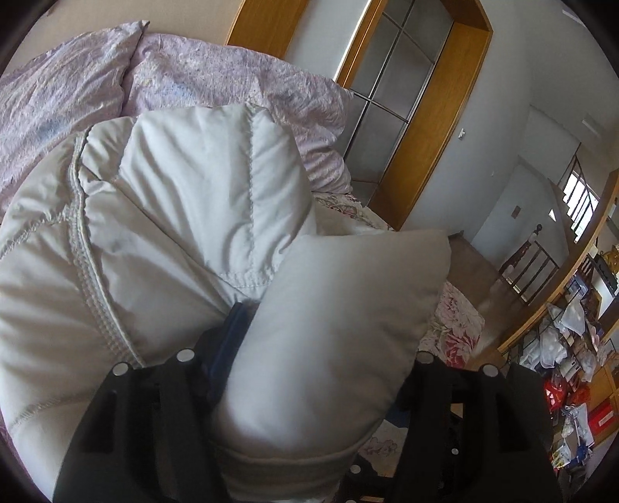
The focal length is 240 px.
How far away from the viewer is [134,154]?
0.108m

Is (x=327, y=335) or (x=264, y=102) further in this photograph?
(x=264, y=102)

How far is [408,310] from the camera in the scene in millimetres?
76

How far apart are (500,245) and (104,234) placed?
4.898 metres

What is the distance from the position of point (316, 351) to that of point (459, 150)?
188.3 centimetres

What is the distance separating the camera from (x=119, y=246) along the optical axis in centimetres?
9.3

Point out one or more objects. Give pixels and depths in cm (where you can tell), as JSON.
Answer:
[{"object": "jacket", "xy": [341, 321], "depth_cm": 6.9}, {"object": "wooden-framed glass door", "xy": [418, 93]}]

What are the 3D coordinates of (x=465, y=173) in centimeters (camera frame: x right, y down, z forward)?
(144.0, -72.7, 174.4)

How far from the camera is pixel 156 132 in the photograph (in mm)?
110

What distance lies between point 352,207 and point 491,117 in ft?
6.597

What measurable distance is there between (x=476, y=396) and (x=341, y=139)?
51.04 inches

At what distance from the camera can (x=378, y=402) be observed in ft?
0.201

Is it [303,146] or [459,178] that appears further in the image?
[459,178]

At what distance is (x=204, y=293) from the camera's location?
10.4 centimetres

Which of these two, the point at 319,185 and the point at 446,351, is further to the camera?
the point at 319,185

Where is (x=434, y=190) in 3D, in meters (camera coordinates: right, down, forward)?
(0.933, -0.461, 1.541)

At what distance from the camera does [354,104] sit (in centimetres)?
103.6

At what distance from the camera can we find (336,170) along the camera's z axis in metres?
0.573
